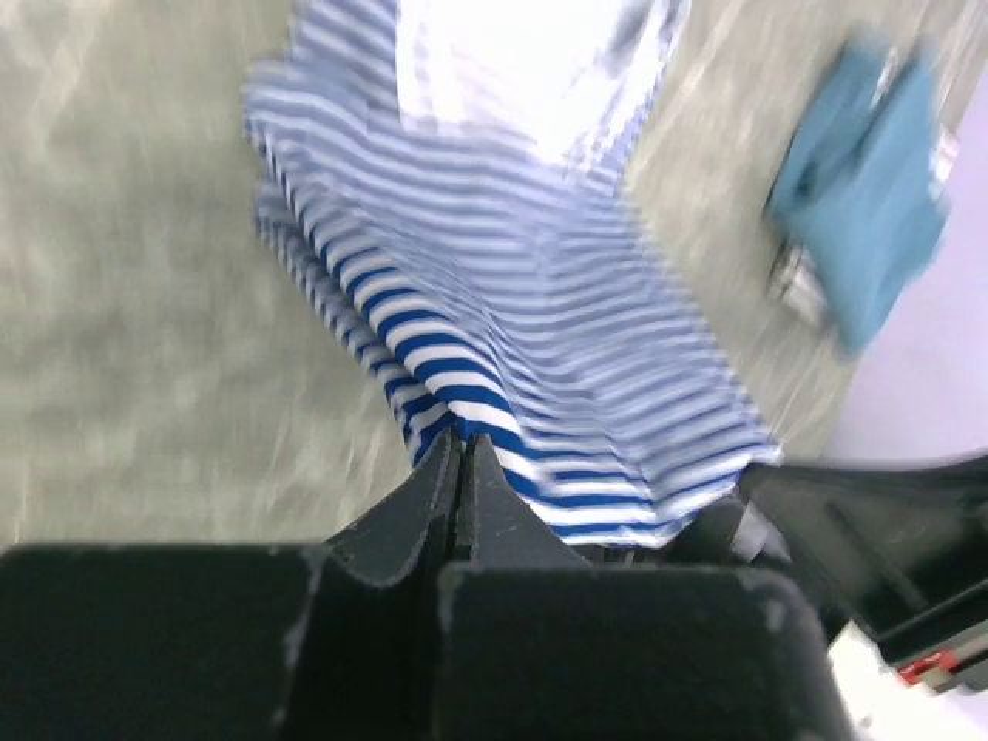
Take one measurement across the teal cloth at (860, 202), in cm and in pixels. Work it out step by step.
Physical size ≈ 20.1 cm
Opposite edges: (824, 287), (926, 50)
Size in pixels = √((926 - 824)² + (287 - 50)²) = 258 px
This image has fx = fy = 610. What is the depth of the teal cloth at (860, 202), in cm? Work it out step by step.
Depth = focal length · physical size / size in pixels = 610 · 20.1 / 258 = 47.5 cm
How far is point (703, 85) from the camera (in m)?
0.381
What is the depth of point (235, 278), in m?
0.263
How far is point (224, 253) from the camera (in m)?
0.257
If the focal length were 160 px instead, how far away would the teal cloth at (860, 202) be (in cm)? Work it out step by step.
Depth = focal length · physical size / size in pixels = 160 · 20.1 / 258 = 12.5 cm
